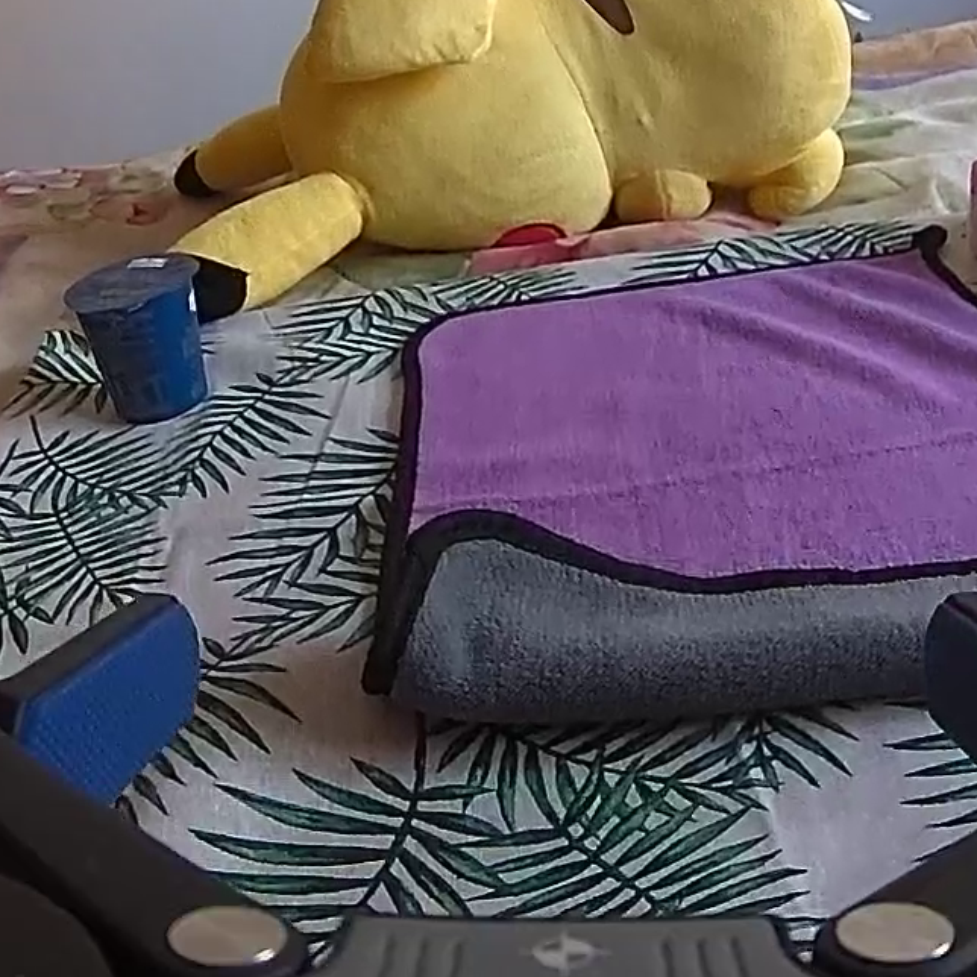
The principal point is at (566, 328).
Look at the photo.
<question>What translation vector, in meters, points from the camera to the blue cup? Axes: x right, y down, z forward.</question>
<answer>(-0.201, -0.005, 0.499)</answer>
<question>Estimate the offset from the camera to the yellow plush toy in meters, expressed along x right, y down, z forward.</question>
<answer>(-0.007, -0.165, 0.703)</answer>
